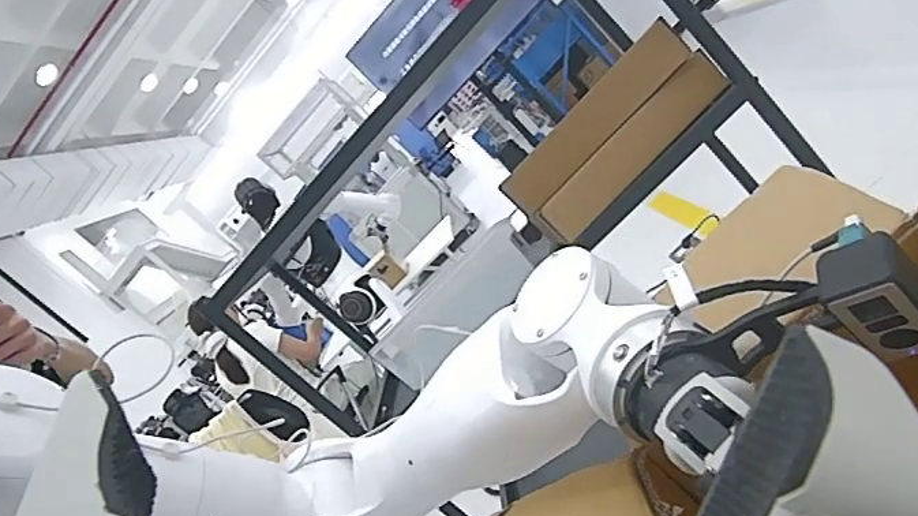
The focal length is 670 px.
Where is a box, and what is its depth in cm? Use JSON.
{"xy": [684, 96], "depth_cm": 87.5}
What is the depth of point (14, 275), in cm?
433.6
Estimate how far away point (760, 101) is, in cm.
85.7
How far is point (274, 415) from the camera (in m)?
1.901
